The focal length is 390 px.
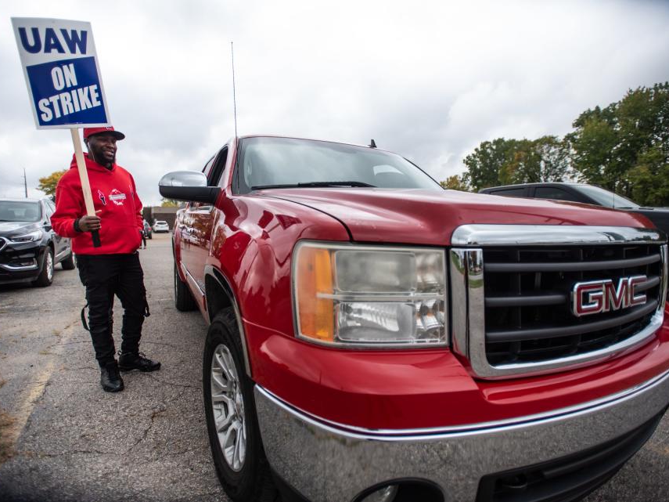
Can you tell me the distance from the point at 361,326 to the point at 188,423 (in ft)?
5.51

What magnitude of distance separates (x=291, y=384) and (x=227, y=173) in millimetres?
1646

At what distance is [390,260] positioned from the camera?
1.14 metres

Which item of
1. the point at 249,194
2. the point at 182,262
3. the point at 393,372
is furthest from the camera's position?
the point at 182,262

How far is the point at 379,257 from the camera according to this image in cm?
114

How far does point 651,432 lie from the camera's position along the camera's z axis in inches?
60.0

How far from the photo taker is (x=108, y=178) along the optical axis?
9.14ft

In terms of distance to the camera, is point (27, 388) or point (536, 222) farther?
point (27, 388)

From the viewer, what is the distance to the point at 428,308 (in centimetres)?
114

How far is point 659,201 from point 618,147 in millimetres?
15506

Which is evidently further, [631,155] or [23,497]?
[631,155]

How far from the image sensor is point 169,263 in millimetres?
10938

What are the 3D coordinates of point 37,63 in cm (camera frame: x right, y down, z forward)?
(-190, -120, 250)

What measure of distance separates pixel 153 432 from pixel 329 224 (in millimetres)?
1790

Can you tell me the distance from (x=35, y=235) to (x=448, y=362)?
24.1 ft

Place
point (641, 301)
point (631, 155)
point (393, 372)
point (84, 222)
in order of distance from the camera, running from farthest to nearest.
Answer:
point (631, 155), point (84, 222), point (641, 301), point (393, 372)

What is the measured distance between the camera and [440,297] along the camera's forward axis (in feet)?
3.72

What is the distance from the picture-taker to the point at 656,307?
5.41 ft

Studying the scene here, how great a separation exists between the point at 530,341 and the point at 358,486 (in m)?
0.69

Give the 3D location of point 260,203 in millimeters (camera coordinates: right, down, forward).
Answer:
(-312, -201, 1632)

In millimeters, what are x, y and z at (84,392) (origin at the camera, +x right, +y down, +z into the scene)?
(-1697, 960, 2650)

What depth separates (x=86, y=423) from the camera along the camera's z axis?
226cm

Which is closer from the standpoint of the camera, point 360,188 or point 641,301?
point 641,301
